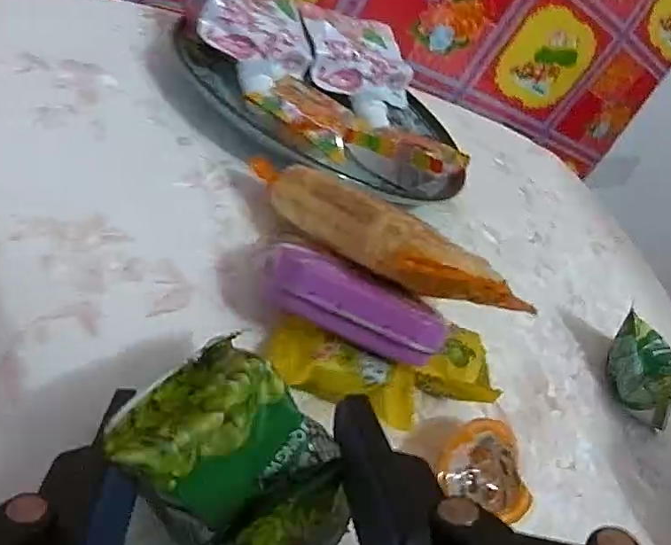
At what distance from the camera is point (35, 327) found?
0.125 meters

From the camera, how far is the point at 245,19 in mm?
249

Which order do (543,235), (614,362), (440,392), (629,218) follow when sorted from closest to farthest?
1. (440,392)
2. (614,362)
3. (543,235)
4. (629,218)

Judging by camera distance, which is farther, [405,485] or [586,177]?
[586,177]

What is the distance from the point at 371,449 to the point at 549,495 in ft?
0.418

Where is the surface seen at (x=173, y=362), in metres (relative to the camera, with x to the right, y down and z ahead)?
(-0.044, 0.025, 0.143)

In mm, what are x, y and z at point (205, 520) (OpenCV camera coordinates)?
(-23, 47, 93)

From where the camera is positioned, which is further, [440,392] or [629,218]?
[629,218]

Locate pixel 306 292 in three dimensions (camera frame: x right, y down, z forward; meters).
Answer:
(-0.008, 0.006, 0.149)

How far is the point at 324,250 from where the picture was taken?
175 mm

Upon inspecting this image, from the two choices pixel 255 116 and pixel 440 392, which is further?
pixel 255 116

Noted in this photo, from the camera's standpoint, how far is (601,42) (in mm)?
475

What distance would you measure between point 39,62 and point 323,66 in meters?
0.153

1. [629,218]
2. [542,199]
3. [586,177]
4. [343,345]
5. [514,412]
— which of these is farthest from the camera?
[629,218]

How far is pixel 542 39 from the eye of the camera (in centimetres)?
45.1

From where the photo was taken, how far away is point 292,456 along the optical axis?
10.4 centimetres

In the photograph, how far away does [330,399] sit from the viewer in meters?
0.160

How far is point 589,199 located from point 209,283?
15.35 inches

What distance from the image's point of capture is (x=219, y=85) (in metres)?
0.228

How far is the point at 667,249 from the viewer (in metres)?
0.969

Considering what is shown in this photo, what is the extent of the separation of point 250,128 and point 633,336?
218mm

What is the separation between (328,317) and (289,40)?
0.182m

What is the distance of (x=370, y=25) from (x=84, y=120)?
0.209 m
